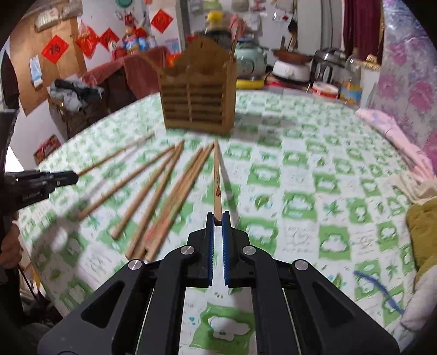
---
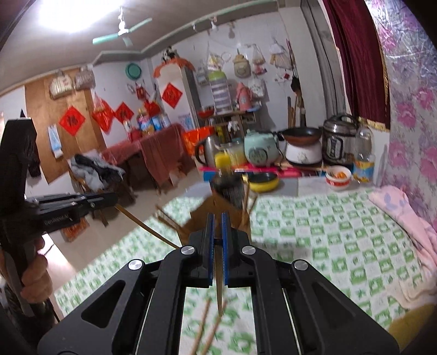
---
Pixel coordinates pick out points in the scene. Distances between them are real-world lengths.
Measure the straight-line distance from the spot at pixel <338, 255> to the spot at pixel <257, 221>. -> 292 millimeters.
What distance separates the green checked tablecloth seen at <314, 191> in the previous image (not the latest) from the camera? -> 197 millimeters.
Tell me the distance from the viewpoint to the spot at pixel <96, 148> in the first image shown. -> 313 millimeters.
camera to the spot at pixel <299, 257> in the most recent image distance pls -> 350 millimeters.
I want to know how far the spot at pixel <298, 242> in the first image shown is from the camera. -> 146 millimeters.
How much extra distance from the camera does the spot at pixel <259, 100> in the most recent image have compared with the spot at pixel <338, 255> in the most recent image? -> 1872 millimeters.
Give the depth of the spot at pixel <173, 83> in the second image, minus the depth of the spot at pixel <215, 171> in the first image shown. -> 2059 millimeters.
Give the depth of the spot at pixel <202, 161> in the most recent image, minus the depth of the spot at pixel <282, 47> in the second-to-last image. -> -465 millimeters.
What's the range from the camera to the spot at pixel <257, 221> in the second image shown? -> 539 millimeters.
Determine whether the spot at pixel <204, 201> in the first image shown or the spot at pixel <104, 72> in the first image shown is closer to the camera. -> The spot at pixel <204, 201> in the first image shown.
